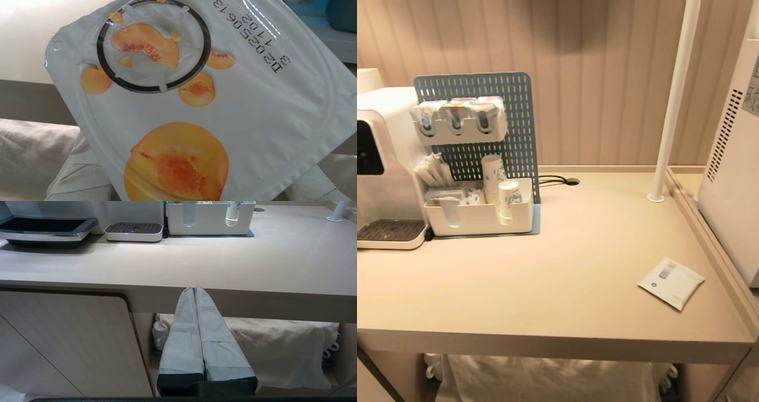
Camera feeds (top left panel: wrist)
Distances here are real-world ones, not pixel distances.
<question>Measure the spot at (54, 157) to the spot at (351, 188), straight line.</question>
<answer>around 0.772 m</answer>
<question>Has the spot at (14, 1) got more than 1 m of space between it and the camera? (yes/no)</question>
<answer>no</answer>
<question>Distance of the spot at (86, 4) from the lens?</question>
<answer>around 0.580 m</answer>
